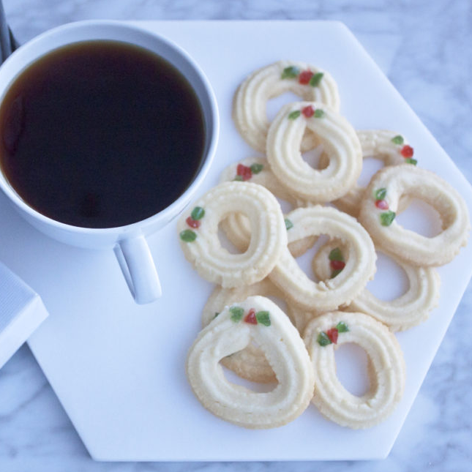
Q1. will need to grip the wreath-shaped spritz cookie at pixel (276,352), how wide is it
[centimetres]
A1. I'd say 4.9cm.

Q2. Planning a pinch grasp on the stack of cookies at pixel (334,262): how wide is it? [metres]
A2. It measures about 0.111m.

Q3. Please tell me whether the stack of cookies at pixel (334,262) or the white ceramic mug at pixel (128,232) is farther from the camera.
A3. Farther: the stack of cookies

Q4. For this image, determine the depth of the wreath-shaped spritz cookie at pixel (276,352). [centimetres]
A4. Approximately 42.6cm.

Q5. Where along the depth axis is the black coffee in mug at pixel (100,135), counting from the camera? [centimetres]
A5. Around 41.3cm.

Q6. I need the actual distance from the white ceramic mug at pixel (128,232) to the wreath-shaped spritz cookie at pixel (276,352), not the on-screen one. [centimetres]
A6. Approximately 8.7cm.

